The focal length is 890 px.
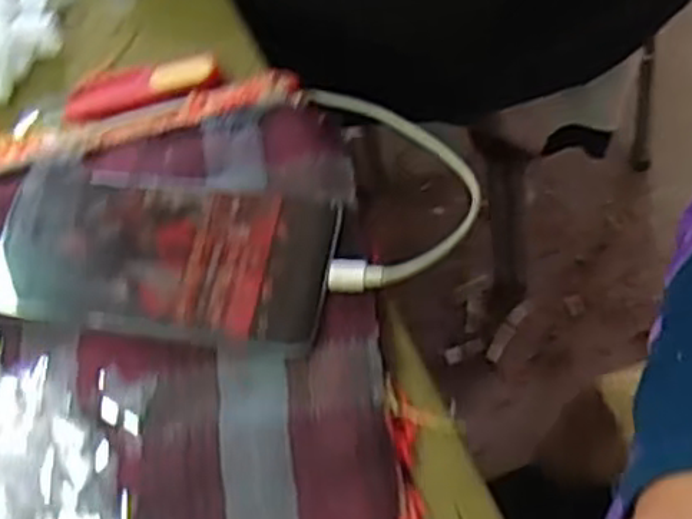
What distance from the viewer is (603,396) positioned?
0.514 m

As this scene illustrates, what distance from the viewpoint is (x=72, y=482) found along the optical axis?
35.7cm

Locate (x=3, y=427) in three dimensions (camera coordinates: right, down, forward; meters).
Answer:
(-0.144, 0.071, 0.371)

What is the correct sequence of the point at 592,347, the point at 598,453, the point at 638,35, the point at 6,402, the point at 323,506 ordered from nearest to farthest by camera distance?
the point at 323,506 → the point at 6,402 → the point at 598,453 → the point at 638,35 → the point at 592,347

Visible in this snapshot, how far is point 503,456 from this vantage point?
1.137 m

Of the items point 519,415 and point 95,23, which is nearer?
point 95,23

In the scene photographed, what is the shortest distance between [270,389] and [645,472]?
156mm

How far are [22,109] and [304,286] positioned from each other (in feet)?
0.736

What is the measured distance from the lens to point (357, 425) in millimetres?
352

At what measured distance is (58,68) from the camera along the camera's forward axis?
50.5 cm

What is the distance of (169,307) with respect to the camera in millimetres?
386

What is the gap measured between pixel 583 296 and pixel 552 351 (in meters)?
0.091

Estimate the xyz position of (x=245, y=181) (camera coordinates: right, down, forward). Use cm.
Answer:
(-4.6, -3.6, 40.8)

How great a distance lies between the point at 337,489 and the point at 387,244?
0.868m

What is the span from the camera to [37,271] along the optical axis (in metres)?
0.401

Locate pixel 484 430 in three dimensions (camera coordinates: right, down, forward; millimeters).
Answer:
(179, 221, 1144)

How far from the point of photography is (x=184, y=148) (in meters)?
0.430

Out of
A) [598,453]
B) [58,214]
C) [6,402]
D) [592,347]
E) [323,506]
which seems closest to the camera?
[323,506]

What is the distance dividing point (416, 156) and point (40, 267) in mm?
813

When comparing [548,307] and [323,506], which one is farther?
[548,307]

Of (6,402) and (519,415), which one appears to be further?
(519,415)

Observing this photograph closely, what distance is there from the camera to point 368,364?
366 millimetres

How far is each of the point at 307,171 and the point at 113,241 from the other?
0.310 ft
